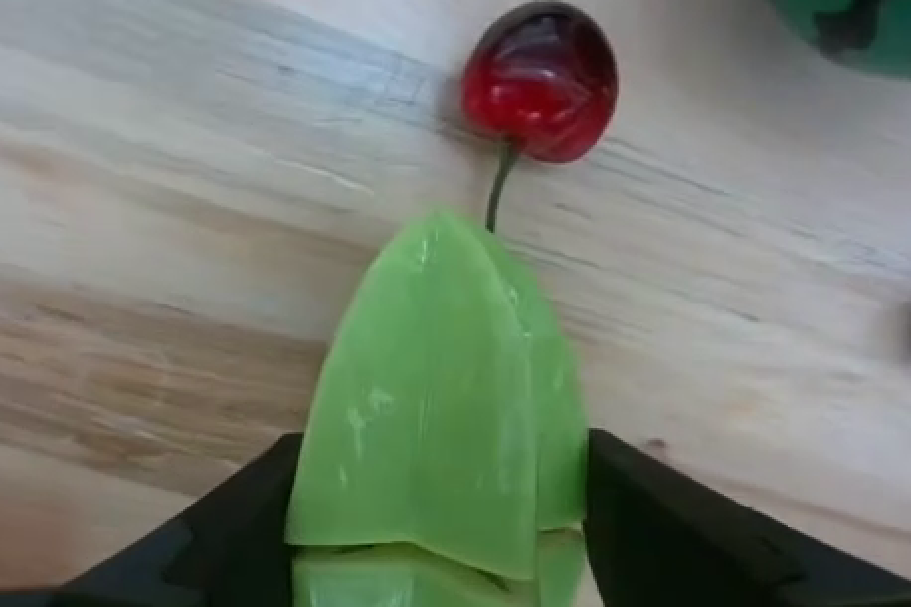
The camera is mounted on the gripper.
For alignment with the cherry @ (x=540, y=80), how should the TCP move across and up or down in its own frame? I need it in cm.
1.4 centimetres right / 6.1 centimetres up
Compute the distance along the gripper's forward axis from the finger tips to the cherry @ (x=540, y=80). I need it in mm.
around 9 millimetres
